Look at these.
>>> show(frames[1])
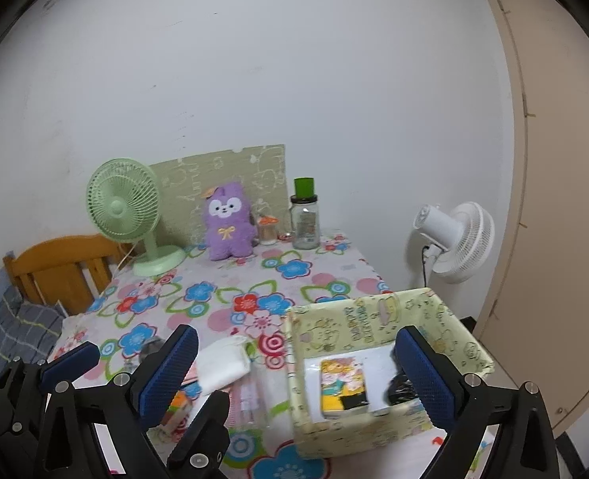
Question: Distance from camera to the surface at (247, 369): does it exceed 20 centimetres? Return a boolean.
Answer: true

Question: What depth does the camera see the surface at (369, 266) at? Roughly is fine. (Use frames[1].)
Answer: The surface at (369, 266) sits about 55 centimetres away.

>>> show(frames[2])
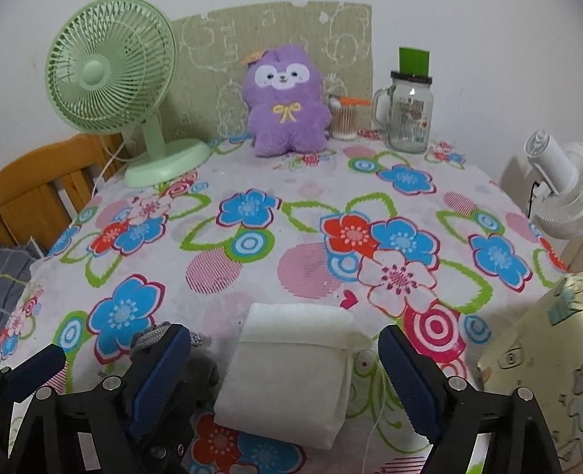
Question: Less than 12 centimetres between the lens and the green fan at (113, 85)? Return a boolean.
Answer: false

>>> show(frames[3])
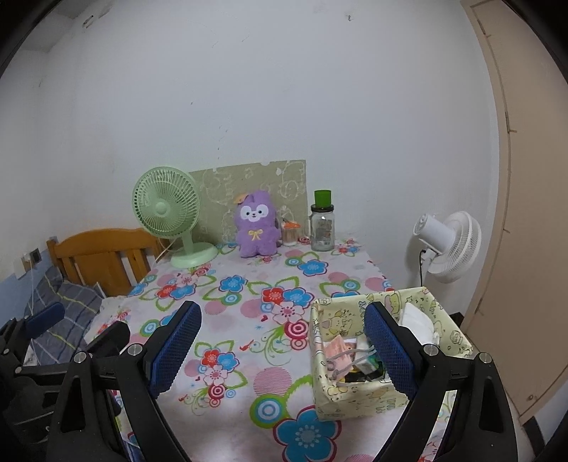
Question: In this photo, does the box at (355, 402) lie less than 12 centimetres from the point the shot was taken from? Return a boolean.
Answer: false

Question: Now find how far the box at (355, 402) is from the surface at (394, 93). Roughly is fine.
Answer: Around 92 centimetres, point to point.

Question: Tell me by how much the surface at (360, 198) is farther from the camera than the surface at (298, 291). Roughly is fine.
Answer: The surface at (360, 198) is 27 centimetres farther back.

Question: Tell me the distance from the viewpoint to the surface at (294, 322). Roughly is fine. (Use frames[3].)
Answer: That's 40 centimetres.

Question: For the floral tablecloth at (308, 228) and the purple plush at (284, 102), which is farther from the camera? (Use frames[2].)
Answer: The purple plush.

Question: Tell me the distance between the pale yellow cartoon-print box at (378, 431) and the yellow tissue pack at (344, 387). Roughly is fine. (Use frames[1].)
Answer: That's roughly 9 centimetres.

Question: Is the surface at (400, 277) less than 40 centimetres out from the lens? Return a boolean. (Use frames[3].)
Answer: false

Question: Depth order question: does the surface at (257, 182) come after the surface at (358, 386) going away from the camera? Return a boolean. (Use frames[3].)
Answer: true

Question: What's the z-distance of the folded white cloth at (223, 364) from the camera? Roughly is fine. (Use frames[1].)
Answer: That's 27 centimetres.

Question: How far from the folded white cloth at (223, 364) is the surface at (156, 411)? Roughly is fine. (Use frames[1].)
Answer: 23 centimetres or so.

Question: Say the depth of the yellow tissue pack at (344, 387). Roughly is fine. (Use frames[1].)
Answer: Roughly 23 centimetres from the viewpoint.

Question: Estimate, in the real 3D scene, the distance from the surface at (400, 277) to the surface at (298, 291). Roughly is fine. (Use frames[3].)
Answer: Roughly 65 centimetres.

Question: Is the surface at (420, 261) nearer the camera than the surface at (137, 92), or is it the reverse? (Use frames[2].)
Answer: The surface at (420, 261) is closer to the camera.

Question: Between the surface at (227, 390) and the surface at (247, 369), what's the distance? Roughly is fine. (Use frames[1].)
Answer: ~5 centimetres

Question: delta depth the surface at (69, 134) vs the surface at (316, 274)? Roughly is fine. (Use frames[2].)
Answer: Looks like 24 centimetres.

